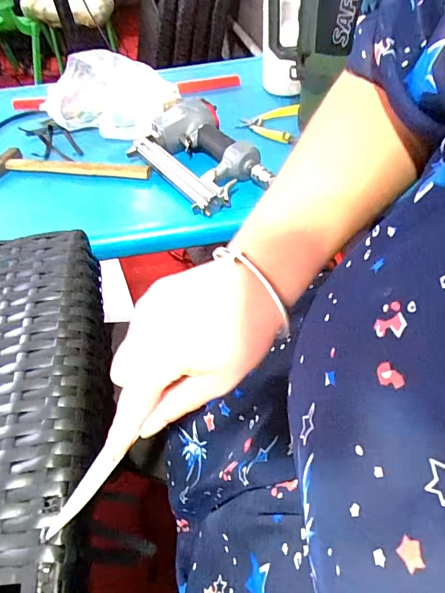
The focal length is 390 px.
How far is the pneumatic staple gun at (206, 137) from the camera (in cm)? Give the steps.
Opposite edges: (176, 103), (266, 189)
True span ~ 19.8 cm
Apparent span = sqrt((266 - 176)**2 + (189 - 103)**2) = 124 px
Distance from the camera = focal length * true span / apparent span = 390 * 19.8 / 124 = 62.3 cm
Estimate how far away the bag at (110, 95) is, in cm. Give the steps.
Opposite edges: (69, 55), (180, 98)
True span ~ 22.2 cm
Apparent span = sqrt((180 - 69)**2 + (98 - 55)**2) = 119 px
Distance from the camera = focal length * true span / apparent span = 390 * 22.2 / 119 = 72.8 cm
